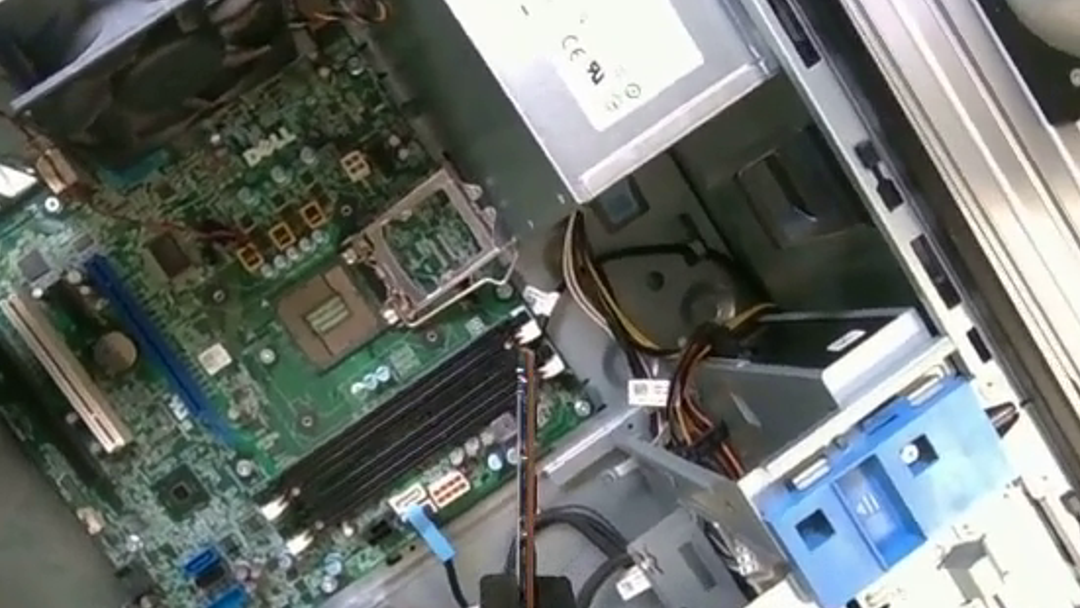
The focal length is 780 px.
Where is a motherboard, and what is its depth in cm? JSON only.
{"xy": [245, 350], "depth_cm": 37.9}
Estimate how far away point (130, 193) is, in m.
0.37
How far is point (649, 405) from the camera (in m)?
0.38
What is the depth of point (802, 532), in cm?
25.8
